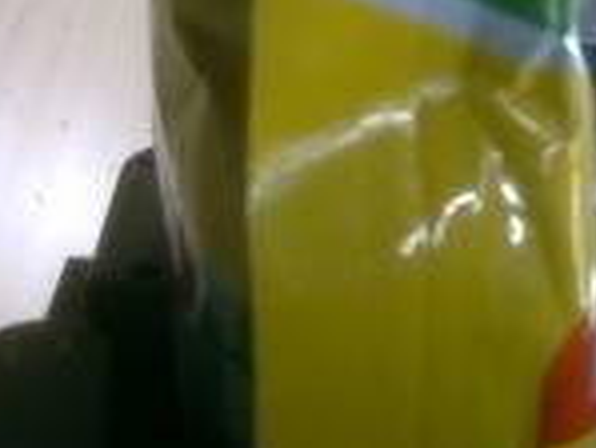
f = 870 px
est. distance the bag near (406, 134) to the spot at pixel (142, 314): 3.2 cm
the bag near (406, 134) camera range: 5.8 cm
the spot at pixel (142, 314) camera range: 7.8 cm
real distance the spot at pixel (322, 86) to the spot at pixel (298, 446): 2.5 cm
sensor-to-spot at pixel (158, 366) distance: 7.7 cm
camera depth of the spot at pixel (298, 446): 6.1 cm
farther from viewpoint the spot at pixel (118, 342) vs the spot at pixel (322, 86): the spot at pixel (118, 342)
